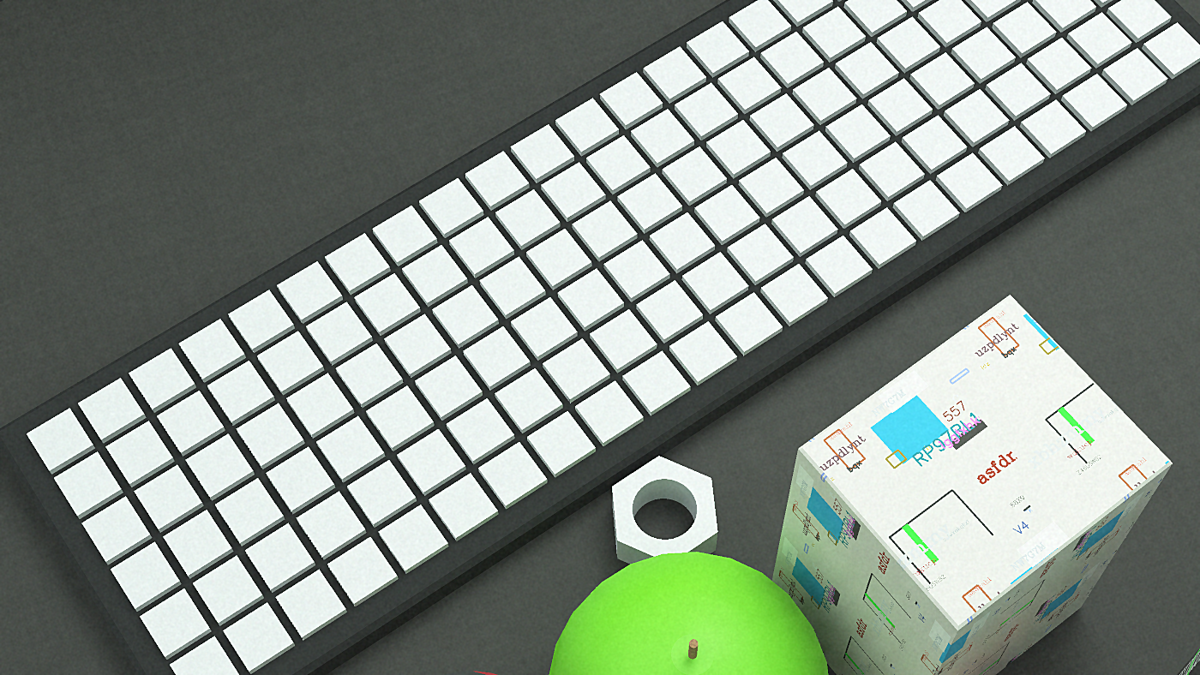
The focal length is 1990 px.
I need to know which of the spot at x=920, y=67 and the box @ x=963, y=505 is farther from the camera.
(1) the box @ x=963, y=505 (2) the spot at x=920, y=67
2
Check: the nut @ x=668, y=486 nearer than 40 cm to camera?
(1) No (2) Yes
1
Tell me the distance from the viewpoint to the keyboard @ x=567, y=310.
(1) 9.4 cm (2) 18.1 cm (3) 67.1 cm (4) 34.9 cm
3
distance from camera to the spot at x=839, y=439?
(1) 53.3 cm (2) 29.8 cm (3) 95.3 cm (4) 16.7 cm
1
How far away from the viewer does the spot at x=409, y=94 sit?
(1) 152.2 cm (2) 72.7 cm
2
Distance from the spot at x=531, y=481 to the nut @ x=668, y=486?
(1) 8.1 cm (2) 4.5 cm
2
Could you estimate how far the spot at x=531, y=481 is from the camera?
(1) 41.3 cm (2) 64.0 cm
2
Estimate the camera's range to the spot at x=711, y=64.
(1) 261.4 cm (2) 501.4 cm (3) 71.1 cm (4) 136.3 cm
3
